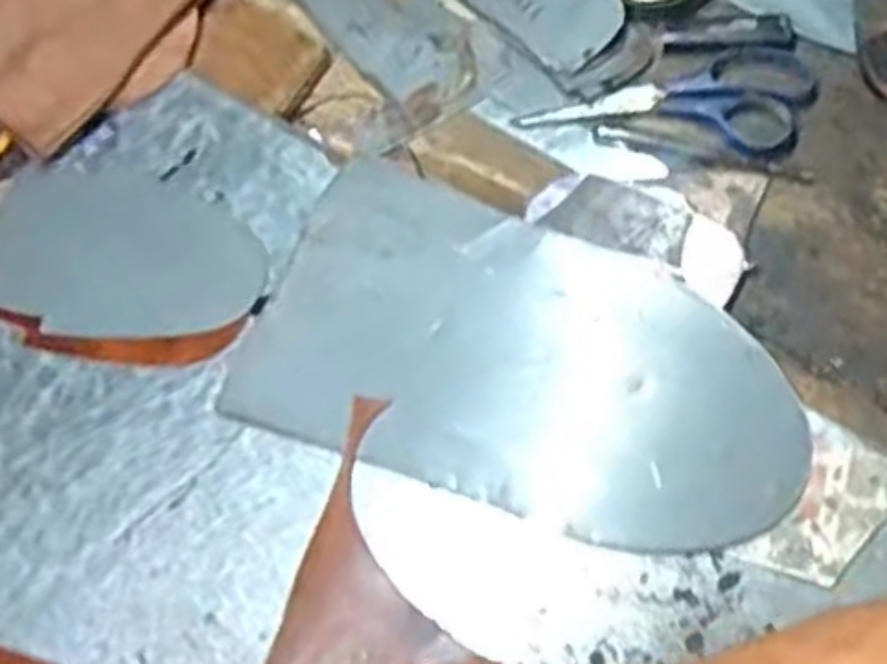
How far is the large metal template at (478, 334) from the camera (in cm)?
58.0
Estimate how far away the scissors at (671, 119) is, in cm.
65.3
